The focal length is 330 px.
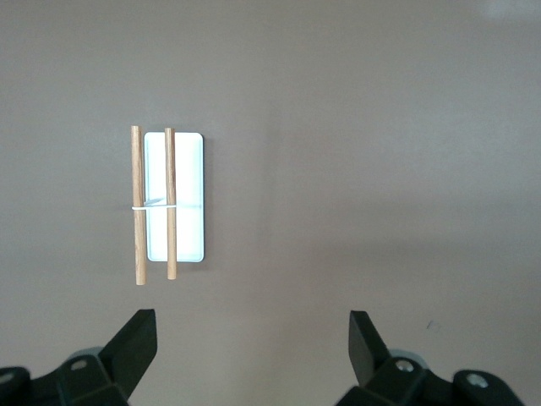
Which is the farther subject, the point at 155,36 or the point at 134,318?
the point at 155,36

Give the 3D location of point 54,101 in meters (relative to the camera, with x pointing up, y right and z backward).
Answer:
(0.192, -0.397, -0.590)

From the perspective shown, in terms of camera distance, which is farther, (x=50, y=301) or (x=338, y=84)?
(x=50, y=301)

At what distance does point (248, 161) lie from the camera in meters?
0.604

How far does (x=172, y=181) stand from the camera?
0.503 m

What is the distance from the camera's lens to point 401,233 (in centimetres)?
62.1

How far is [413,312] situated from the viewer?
640mm

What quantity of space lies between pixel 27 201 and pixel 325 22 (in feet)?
2.101

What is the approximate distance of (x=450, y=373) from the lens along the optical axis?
655mm

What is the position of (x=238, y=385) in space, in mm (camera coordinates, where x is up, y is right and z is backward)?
(-359, -69, -656)

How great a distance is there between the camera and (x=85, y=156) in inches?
23.68

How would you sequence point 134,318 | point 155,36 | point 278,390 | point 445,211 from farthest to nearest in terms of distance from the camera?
point 278,390, point 445,211, point 155,36, point 134,318

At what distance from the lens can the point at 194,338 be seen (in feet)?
2.112

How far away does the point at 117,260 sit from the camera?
0.625 m

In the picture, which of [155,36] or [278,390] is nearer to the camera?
[155,36]

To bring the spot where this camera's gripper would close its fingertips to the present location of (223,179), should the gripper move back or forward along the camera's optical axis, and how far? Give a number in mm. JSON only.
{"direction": "forward", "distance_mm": 443}

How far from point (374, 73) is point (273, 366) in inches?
23.32

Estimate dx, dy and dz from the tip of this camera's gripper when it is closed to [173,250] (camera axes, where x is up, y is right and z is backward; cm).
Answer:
(-0.8, -14.8, -35.9)

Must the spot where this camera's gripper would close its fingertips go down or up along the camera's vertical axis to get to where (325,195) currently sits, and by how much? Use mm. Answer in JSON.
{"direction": "up", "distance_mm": 83}

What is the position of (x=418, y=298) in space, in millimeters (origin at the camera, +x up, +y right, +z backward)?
(-179, 284, -636)

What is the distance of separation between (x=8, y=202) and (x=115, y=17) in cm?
39.5

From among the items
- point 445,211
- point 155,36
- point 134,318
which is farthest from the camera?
point 445,211

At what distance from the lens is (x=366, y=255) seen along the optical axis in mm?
626

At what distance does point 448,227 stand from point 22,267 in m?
0.820

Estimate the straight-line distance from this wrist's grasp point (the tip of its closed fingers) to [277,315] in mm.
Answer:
498

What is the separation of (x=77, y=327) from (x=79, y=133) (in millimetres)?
377

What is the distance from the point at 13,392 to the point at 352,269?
1.917 ft
